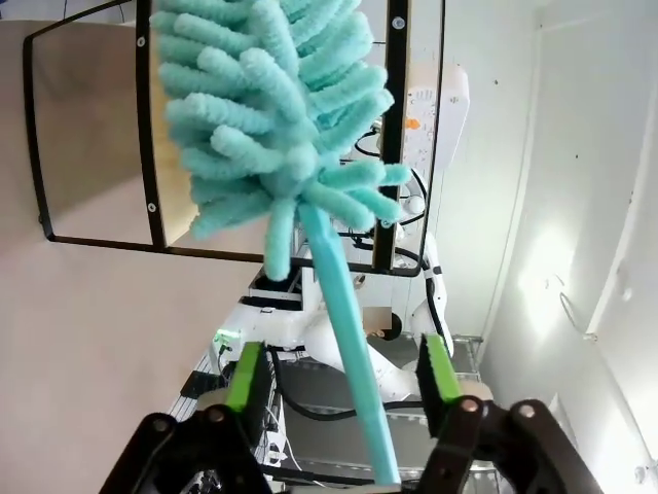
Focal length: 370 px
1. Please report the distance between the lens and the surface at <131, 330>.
45.0cm or so.
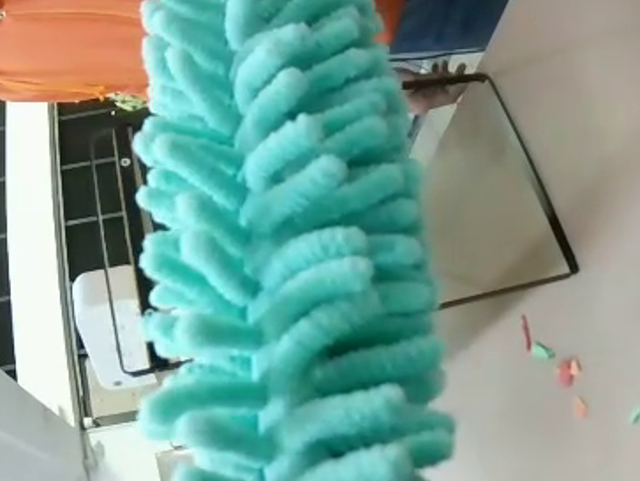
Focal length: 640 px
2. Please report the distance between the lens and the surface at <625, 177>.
41.5cm or so.
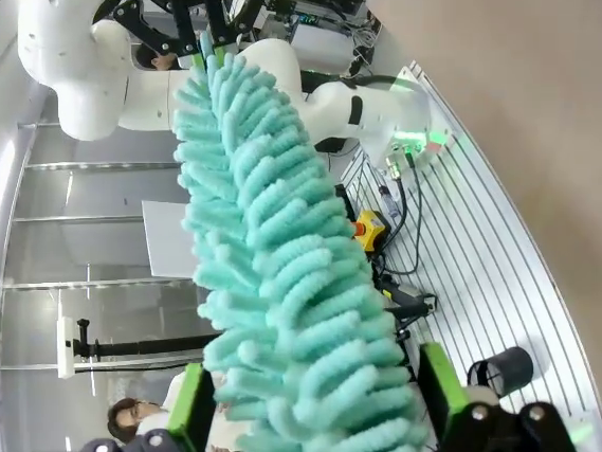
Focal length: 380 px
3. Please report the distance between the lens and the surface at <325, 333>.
12.6cm or so.
